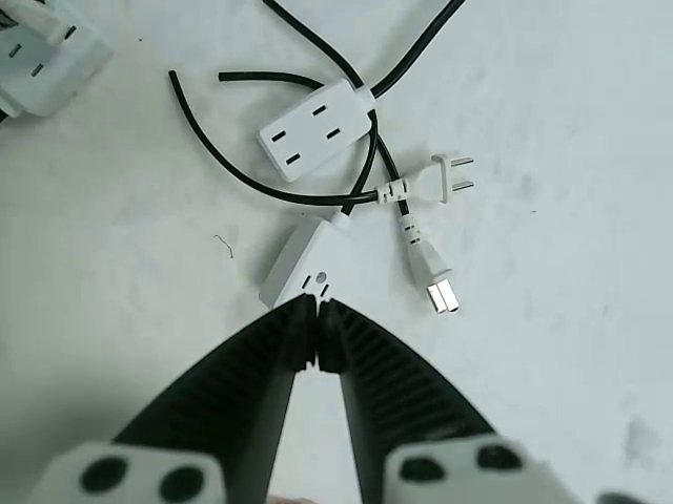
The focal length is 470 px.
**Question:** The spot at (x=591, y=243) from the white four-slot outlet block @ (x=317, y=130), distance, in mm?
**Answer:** 156

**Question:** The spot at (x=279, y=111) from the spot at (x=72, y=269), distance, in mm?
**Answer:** 127

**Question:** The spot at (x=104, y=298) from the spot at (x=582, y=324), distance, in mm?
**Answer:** 247

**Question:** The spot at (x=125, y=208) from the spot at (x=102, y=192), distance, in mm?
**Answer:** 13

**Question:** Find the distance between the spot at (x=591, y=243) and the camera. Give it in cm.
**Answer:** 25.2

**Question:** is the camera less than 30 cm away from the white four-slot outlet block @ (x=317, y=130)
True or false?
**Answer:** True

